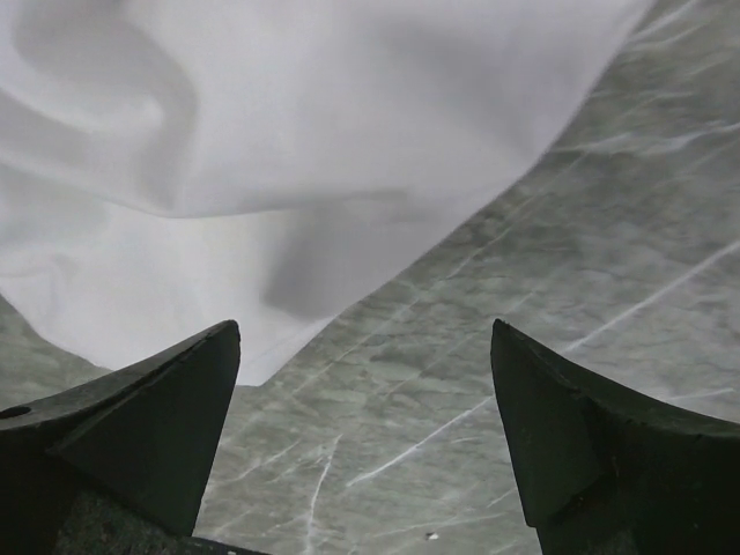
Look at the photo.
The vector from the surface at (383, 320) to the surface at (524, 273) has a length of 0.069m.
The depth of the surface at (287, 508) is 0.305m.
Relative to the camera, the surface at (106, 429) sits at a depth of 0.078m.
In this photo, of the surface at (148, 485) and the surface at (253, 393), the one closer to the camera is the surface at (148, 485).
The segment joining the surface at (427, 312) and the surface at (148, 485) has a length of 0.145m.
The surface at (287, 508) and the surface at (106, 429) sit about 0.263m from each other.
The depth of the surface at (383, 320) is 0.220m.
